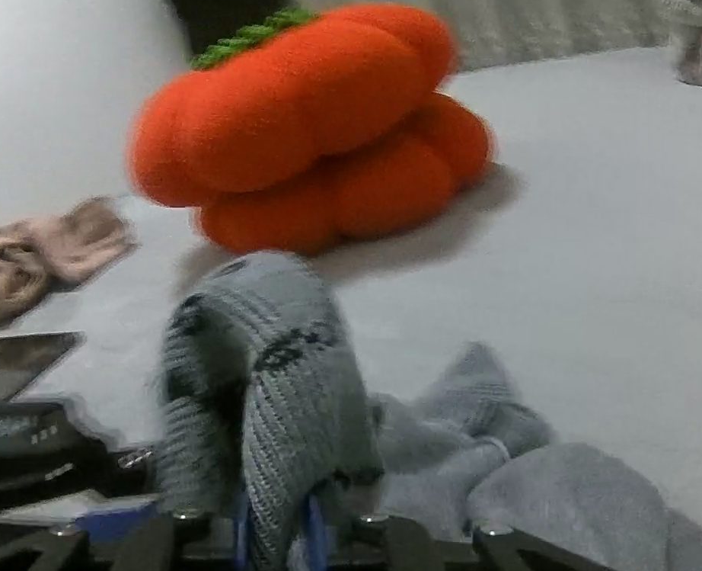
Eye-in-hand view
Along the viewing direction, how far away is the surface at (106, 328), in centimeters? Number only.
57.0
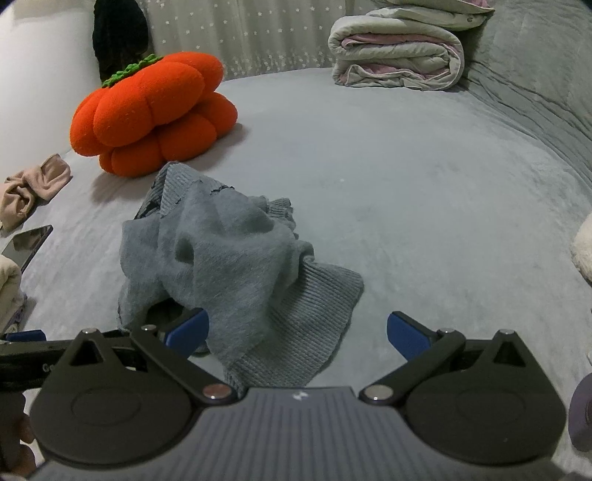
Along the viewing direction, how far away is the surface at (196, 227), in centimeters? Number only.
18.6
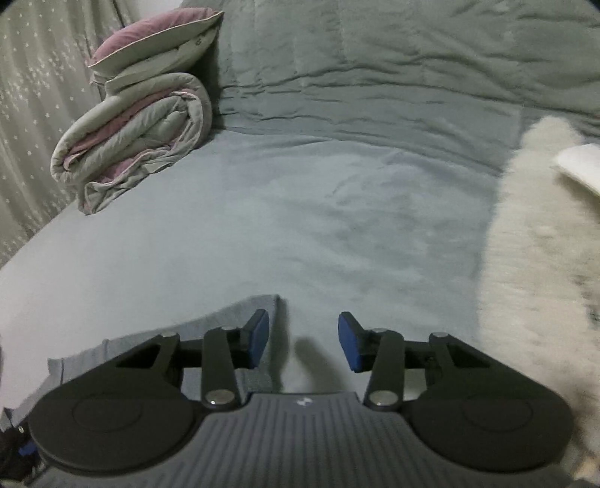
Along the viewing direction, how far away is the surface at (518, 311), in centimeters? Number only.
11.3
